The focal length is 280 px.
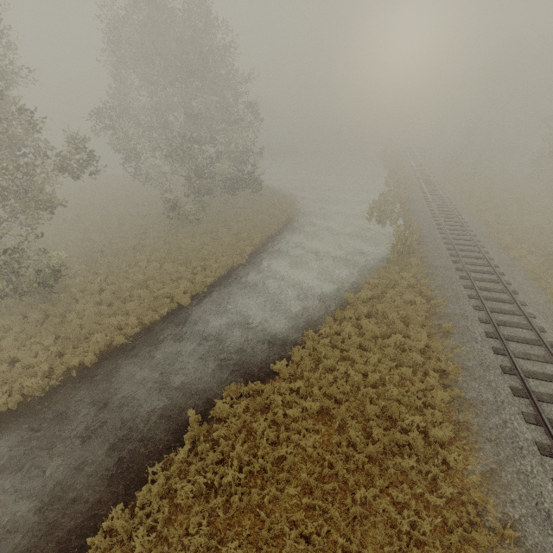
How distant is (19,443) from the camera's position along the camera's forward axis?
9516 mm

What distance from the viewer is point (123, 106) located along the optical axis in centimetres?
2242

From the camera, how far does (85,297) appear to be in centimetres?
1593

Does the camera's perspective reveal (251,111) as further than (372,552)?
Yes

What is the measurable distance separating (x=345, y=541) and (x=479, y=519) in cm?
346

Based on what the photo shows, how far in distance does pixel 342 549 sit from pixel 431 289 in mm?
12858

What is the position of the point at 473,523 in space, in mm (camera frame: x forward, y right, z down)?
(7117, 5060, 6350)

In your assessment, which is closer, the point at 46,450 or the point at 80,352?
the point at 46,450

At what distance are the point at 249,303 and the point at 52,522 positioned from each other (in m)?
10.9

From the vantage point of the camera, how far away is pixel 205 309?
615 inches

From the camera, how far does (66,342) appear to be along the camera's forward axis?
42.2 feet

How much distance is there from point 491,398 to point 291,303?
9503mm

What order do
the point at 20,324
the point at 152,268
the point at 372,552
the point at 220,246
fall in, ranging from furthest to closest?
1. the point at 220,246
2. the point at 152,268
3. the point at 20,324
4. the point at 372,552

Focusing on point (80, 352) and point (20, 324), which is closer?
point (80, 352)

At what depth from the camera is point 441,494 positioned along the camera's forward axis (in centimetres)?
756

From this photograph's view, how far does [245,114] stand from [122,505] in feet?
90.0

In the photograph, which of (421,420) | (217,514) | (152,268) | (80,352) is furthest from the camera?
(152,268)

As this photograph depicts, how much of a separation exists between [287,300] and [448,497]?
10616 mm

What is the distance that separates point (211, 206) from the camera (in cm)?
3100

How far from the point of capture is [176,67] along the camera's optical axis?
2053 centimetres

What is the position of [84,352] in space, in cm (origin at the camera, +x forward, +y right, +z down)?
(1296, -901, 358)

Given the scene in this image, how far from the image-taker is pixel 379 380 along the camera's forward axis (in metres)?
11.1
